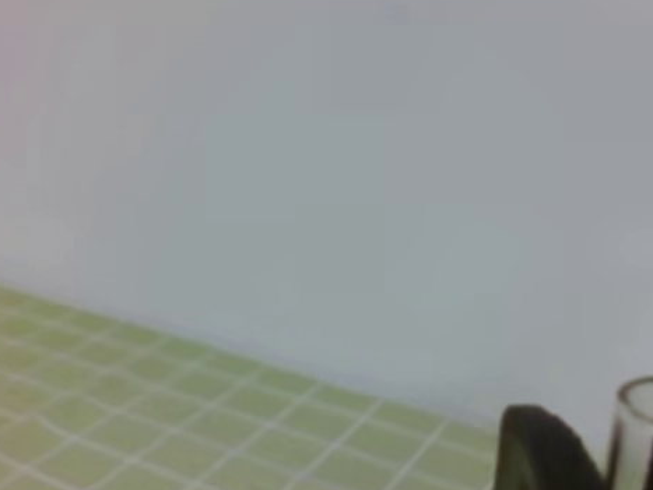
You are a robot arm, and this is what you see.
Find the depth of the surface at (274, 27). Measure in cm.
Maybe 55.7 cm.

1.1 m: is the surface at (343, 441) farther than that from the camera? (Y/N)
N

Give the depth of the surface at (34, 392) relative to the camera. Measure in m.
Looks like 0.569 m.

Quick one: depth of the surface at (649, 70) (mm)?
The camera is 455 mm from the surface at (649, 70).

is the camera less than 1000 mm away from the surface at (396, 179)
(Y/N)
Y

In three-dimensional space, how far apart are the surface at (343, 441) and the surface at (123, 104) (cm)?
Straight line: 30.4 cm.

